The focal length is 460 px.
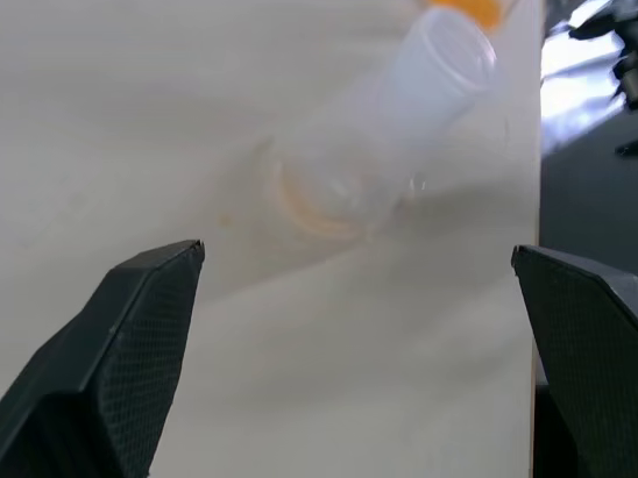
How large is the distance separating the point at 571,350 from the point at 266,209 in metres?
0.21

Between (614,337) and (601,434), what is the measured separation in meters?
0.02

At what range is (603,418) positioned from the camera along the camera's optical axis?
2.78 inches

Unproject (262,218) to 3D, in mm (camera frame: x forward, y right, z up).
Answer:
(267, -33, 12)

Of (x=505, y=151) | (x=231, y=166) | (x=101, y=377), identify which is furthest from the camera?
(x=505, y=151)

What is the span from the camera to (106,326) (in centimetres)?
6.4

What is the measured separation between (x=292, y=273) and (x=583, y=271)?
0.19 metres

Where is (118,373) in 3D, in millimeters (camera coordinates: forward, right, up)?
(62, -27, -18)

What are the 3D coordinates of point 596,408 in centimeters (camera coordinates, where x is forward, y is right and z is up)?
(7.2, 4.4, -2.7)

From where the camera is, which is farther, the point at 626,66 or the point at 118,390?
the point at 626,66

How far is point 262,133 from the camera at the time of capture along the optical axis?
288 mm

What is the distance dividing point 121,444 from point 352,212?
0.24 m

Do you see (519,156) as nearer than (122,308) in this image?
No

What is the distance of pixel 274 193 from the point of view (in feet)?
0.91

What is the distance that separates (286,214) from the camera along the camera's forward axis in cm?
27.5

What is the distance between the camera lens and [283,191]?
11.00 inches

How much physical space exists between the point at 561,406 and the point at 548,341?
0.47 inches

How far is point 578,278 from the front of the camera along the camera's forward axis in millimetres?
79

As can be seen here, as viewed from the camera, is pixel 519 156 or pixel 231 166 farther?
pixel 519 156

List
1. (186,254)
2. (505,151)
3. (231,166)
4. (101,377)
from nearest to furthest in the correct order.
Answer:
(101,377) < (186,254) < (231,166) < (505,151)

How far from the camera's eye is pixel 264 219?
268mm

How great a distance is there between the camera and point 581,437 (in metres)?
0.08
